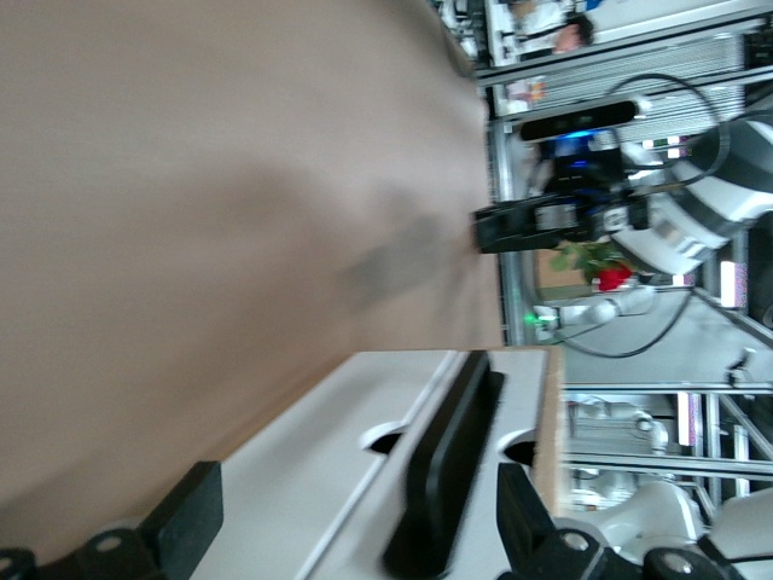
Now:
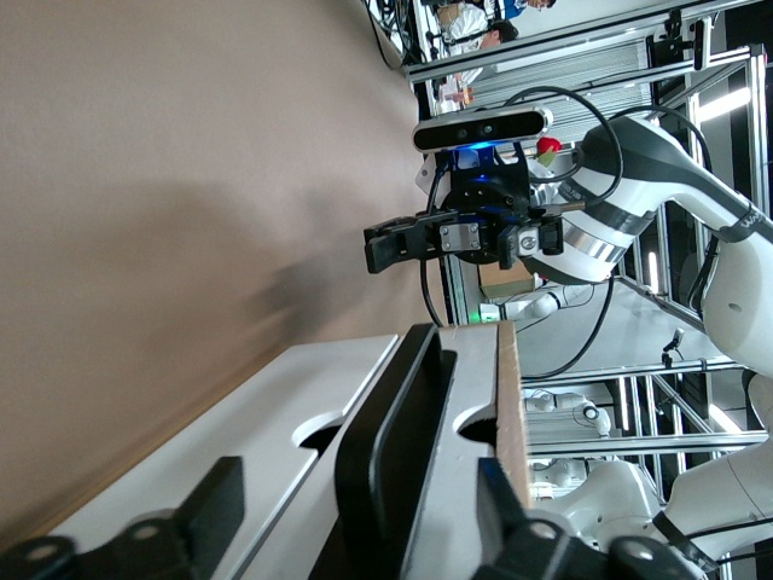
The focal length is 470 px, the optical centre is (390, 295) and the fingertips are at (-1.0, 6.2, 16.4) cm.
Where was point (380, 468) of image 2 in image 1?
[437, 480]
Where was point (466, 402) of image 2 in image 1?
[512, 425]
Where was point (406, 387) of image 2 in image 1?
[463, 406]
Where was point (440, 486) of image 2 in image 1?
[484, 498]
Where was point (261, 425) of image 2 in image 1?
[333, 427]
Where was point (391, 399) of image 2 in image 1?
[449, 416]
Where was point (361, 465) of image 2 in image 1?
[421, 474]
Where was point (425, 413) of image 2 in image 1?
[475, 432]
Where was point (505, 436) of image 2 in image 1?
[541, 461]
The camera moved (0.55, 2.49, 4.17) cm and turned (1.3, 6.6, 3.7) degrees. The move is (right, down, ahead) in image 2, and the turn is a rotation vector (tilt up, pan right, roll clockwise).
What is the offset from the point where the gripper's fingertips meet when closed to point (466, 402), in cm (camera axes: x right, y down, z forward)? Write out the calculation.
In image 1: (512, 425)
Lens distortion: small
Without the rotation = (512, 425) rotated by (-1.3, -6.6, -3.7) degrees = (465, 427)
Parallax in y = 427 - 402 = 25 px
Pixels from centre = 427 - 295 = 132 px
Depth = (focal length * move down - pixels from centre * move ahead) / parallax = (470 * 2.49 - 132 * 4.17) / 25 = (1170.3 - 550.44) / 25 = 619.86 / 25 = 24.8 cm
Right of the camera = (x - centre x) * depth / focal length = (466 - 390) * 24.8 / 470 = 4.0 cm
Down from the camera = (y - centre y) * depth / focal length = (402 - 295) * 24.8 / 470 = 5.6 cm
From the fingertips = (right, down, depth) - fingertips = (4.0, 5.6, 24.8) - (-1.0, 6.2, 16.4) = (5.0, -0.6, 8.4) cm
Between the fingers? no
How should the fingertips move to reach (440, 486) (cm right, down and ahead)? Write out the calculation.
In image 1: (484, 498)
Lens distortion: small, but the shift is too small to rely on once the turn is undone
Estimated depth ~ 17.6 cm
Right of the camera = (x - centre x) * depth / focal length = (440 - 390) * 17.6 / 470 = 1.9 cm
Down from the camera = (y - centre y) * depth / focal length = (486 - 295) * 17.6 / 470 = 7.2 cm
From the fingertips = (right, down, depth) - fingertips = (1.9, 7.2, 17.6) - (-1.0, 6.2, 16.4) = (2.9, 1.0, 1.2) cm
Between the fingers? maybe
